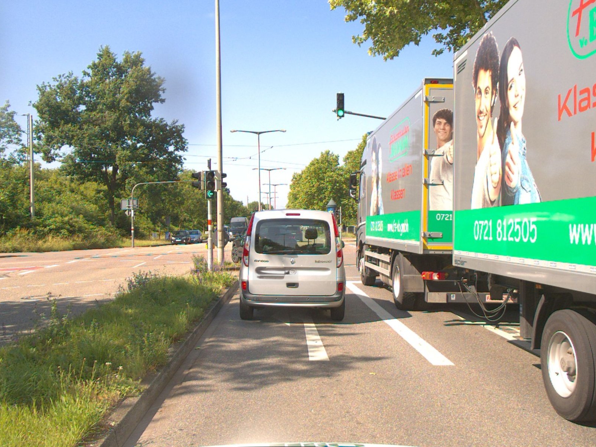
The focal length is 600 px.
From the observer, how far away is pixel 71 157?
61927 mm

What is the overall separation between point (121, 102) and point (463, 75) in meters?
62.7

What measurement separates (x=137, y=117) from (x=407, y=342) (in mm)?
65400

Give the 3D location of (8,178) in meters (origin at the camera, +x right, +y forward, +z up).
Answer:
(-24.88, 51.17, 3.66)

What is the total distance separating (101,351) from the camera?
5761mm

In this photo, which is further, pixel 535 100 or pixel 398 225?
pixel 398 225

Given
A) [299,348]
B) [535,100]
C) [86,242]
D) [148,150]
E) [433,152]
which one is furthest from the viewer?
[148,150]

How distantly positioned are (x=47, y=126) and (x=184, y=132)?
16.0 meters

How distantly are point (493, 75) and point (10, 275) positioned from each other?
20.9m

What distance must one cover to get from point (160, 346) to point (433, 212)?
4.92 m

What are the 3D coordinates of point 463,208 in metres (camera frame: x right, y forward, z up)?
(2.06, 7.52, 0.18)

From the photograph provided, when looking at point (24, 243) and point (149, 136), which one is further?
point (149, 136)

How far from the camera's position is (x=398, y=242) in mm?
11600

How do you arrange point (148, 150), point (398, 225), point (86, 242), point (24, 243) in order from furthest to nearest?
point (148, 150), point (86, 242), point (24, 243), point (398, 225)

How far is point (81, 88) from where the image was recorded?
2625 inches

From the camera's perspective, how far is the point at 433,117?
365 inches

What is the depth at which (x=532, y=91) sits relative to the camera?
219 inches

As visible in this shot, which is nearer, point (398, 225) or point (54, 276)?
point (398, 225)

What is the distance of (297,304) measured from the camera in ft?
30.1

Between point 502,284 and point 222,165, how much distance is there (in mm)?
14857

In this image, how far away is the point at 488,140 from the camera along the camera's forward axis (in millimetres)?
6642

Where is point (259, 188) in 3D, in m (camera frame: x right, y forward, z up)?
(-3.71, 57.30, 3.15)

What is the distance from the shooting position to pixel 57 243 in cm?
4453
